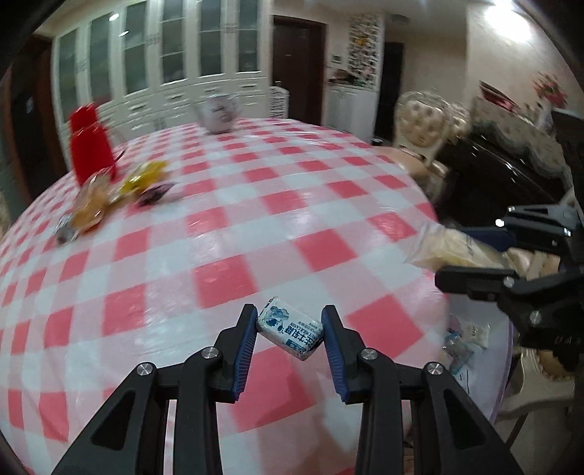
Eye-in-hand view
camera-to-spot at (311,111) minus camera-to-checked tablecloth at (256,205)? Estimated 2.852 meters.
Give the depth of the spot at (309,389) relative to the camera. Somewhere near 0.138 meters.
Need the farther of the spot at (401,376) and the spot at (247,266) from the camera. I'd go with the spot at (247,266).
